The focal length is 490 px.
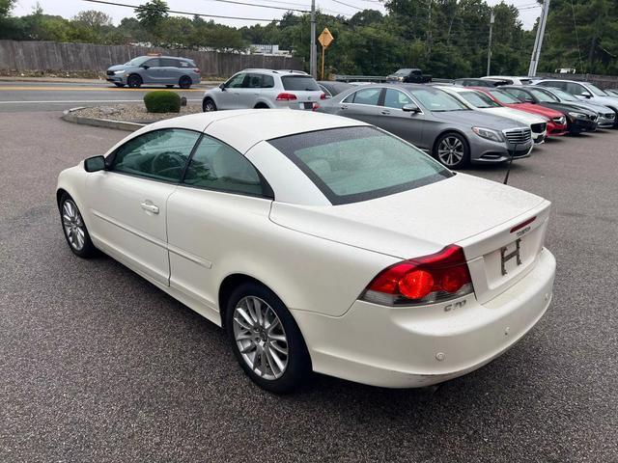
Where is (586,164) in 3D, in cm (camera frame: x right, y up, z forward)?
(588, 142, 1046)

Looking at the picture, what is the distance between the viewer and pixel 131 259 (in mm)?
3748

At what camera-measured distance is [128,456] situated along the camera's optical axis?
7.65 ft

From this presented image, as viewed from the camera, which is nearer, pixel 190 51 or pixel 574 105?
pixel 574 105

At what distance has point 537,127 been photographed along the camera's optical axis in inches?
434

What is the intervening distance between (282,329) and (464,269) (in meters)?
0.98

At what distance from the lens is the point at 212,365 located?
3.06 metres

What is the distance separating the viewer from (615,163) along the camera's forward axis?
423 inches

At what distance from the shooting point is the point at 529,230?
2695 mm

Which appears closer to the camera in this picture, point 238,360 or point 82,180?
point 238,360

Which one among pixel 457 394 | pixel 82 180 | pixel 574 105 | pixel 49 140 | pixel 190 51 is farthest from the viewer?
pixel 190 51

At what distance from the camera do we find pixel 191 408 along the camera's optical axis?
2668mm

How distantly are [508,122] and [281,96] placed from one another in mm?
5870

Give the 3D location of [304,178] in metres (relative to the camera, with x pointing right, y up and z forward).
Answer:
(-0.02, 0.29, 2.68)

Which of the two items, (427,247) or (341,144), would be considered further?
(341,144)

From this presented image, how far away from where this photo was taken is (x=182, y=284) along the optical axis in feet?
10.6

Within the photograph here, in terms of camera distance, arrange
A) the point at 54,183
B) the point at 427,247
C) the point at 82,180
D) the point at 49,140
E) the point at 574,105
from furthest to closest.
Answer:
the point at 574,105 > the point at 49,140 > the point at 54,183 > the point at 82,180 > the point at 427,247

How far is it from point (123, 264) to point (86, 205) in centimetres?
60

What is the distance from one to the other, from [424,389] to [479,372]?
42 centimetres

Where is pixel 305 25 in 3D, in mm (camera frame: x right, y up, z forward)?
(-295, 17996, 43094)

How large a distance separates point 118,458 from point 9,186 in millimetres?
6242

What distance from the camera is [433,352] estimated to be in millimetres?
2182

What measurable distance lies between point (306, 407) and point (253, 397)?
1.01 feet
